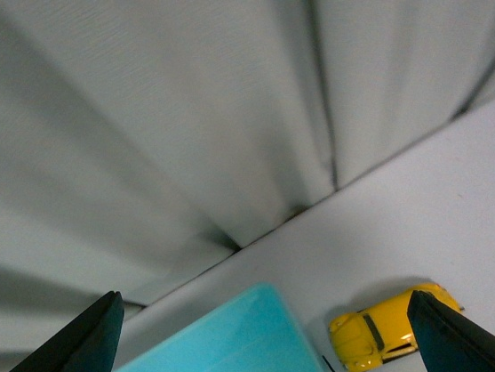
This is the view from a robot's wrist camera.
Question: Estimate the distance from the fingertips to the teal bin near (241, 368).
Answer: Around 10.8 in.

